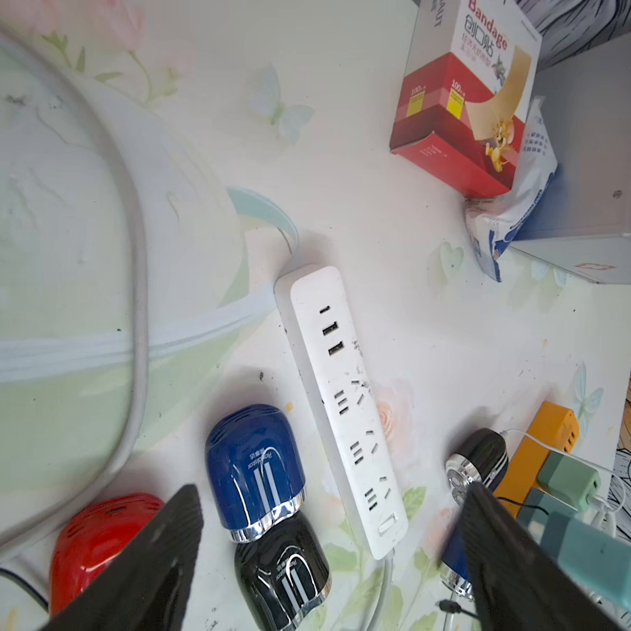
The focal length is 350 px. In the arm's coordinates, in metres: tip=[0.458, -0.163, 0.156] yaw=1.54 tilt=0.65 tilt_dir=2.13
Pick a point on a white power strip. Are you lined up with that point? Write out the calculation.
White power strip: pixel (309, 290)
Going straight down, the gripper lands at: (208, 366)
Offset right in the image ~ 0.060 m
Offset up in the image ~ 0.042 m
Image right, in the arm's axes = (cos(yaw), sin(yaw)) = (cos(1.54), sin(1.54)) = (0.031, 1.000)
Image up, in the arm's axes = (-sin(yaw), cos(yaw)) = (-1.000, 0.031)
Move = offset right * image right + offset up * image up = 0.060 * (0.031, 1.000) + 0.042 * (-1.000, 0.031) = (-0.040, 0.061) m
Goal = tip + move = (0.458, -0.163) + (-0.040, 0.061) = (0.418, -0.102) m
Distance to move = sqrt((-0.040)**2 + 0.061**2) = 0.073 m
Lined up (within 0.02 m)? 0.073 >= 0.02, so no
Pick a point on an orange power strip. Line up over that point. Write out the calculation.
Orange power strip: pixel (555, 424)
Going straight down, the gripper lands at: (208, 366)
Offset right in the image ~ 0.395 m
Offset up in the image ~ -0.129 m
Image right, in the arm's axes = (cos(yaw), sin(yaw)) = (cos(1.54), sin(1.54)) = (0.031, 1.000)
Image up, in the arm's axes = (-sin(yaw), cos(yaw)) = (-1.000, 0.031)
Move = offset right * image right + offset up * image up = 0.395 * (0.031, 1.000) + (-0.129) * (-1.000, 0.031) = (0.141, 0.391) m
Goal = tip + move = (0.458, -0.163) + (0.141, 0.391) = (0.599, 0.228) m
Distance to move = sqrt(0.141**2 + 0.391**2) = 0.416 m
Lined up before the move (within 0.02 m)? 0.416 >= 0.02, so no
